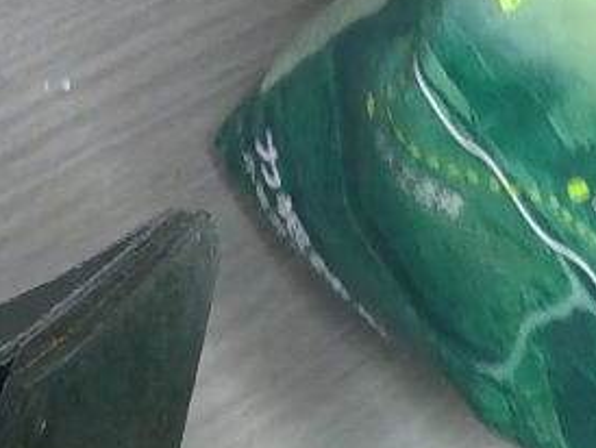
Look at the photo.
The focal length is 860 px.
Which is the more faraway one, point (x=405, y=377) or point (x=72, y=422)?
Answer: point (x=405, y=377)
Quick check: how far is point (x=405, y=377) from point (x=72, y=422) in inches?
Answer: 8.6 inches
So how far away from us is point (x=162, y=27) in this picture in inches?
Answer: 12.7 inches
